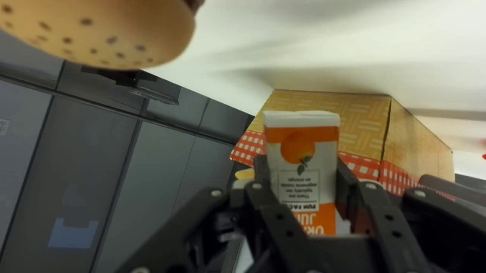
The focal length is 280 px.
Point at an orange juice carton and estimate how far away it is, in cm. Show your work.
Pixel: (301, 131)
Edge pixels: (270, 173), (336, 172)
Apparent span = sqrt((336 - 270)^2 + (173 - 172)^2) = 66 px
Physical span ≈ 3.5 cm
Distance from the camera = focal length * physical span / apparent span = 280 * 3.5 / 66 = 14.8 cm
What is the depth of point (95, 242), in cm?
247.7
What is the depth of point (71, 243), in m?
2.368
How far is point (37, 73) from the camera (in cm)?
198.0
